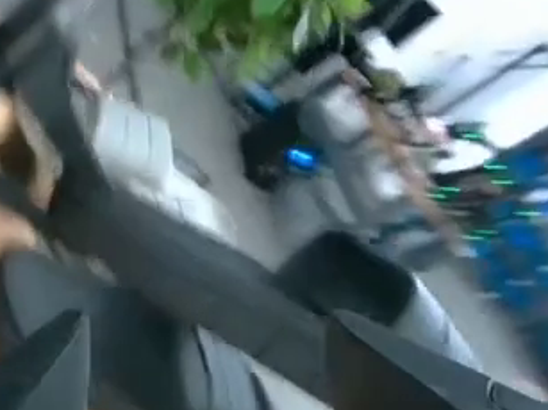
whether the surface at [88, 163] is farther from the viewer than the surface at [509, 405]
Reply YES or NO.
=> YES
whether the surface at [532, 8] is farther from the viewer than the surface at [222, 131]
Reply YES or NO.
=> YES
whether the surface at [438, 138] is farther from the viewer than the surface at [99, 59]
Reply YES or NO.
=> YES
Length of the straight line joining the surface at [509, 405] and the surface at [99, 59]?
=> 10.3 feet
the depth at the surface at [418, 45]?
=> 14.5 feet
